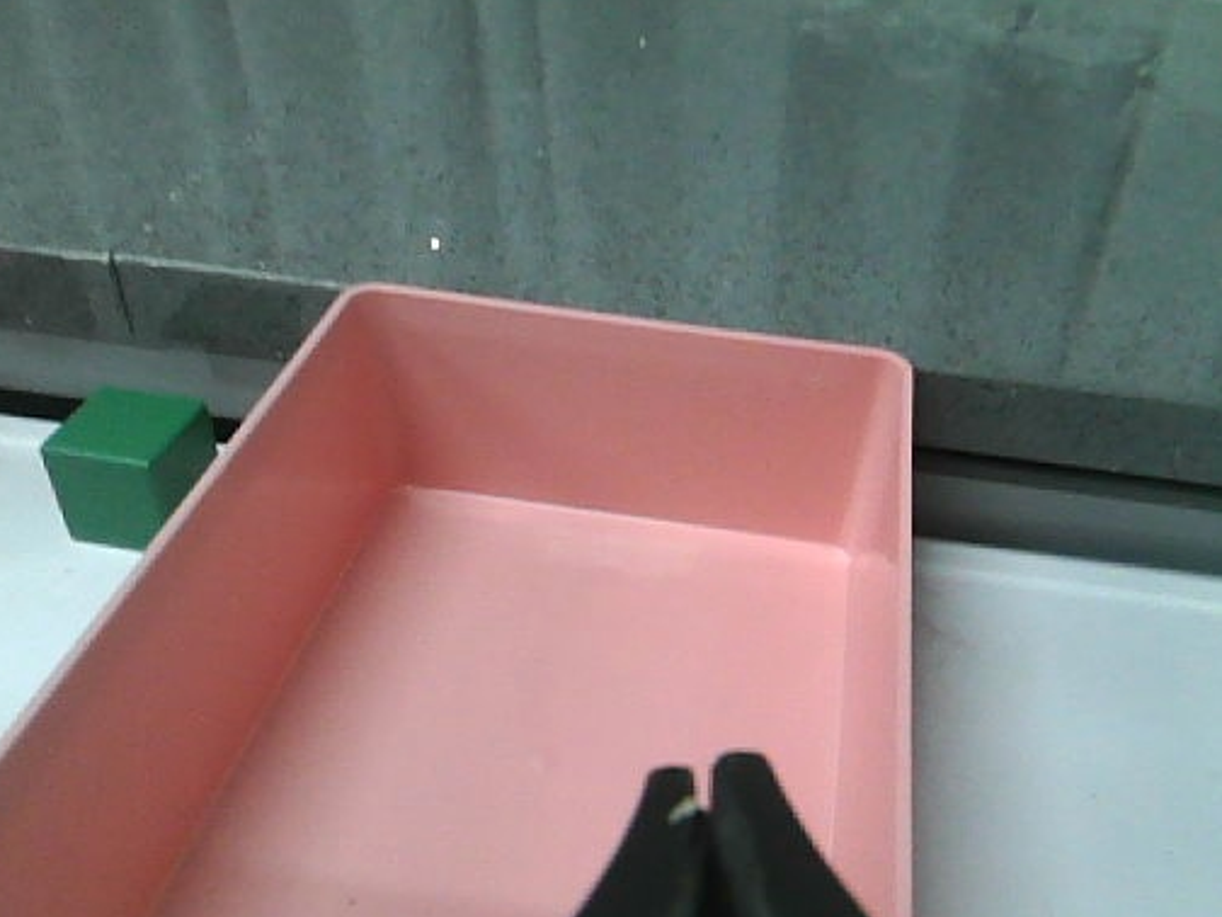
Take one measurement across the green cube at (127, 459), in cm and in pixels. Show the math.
Real span ≈ 7.2 cm
Opposite edges: (65, 522), (189, 398)
Apparent span = √((189 - 65)² + (522 - 398)²) = 175 px
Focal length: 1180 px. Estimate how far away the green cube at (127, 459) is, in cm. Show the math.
Depth = focal length × real span / apparent span = 1180 × 7.2 / 175 = 48.5 cm
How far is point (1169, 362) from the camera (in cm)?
51.6
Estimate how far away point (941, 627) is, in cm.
51.4
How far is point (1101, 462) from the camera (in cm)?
51.4
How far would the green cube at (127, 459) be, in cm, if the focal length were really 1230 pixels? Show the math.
Depth = focal length × real span / apparent span = 1230 × 7.2 / 175 = 50.6 cm
